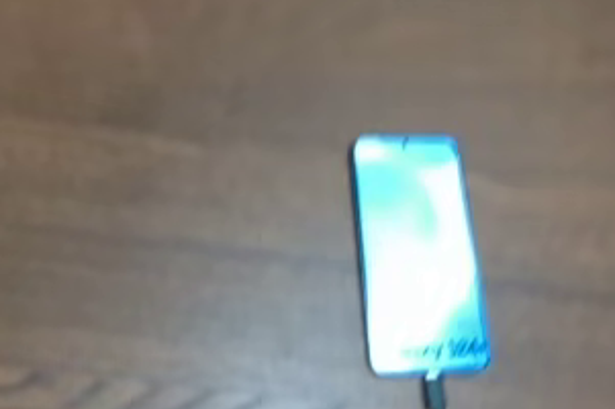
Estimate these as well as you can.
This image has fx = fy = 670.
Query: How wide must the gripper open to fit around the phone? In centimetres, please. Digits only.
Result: 7.6
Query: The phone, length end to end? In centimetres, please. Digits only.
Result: 16.1
